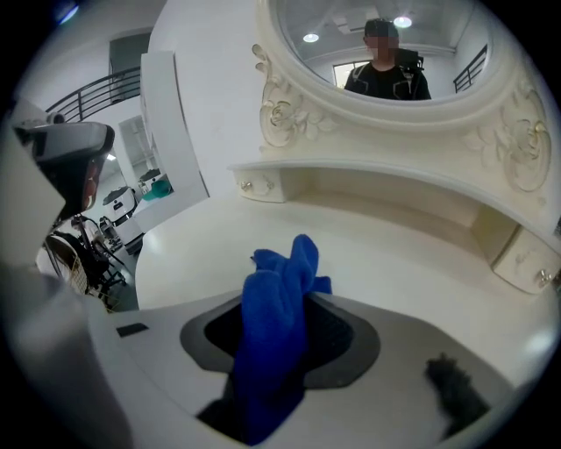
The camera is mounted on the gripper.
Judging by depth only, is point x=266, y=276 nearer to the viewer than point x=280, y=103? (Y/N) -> Y.
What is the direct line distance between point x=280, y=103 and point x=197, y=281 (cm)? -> About 38.5 cm.
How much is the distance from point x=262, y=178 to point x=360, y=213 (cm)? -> About 19.9 cm.
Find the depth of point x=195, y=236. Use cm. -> About 22.9 cm.
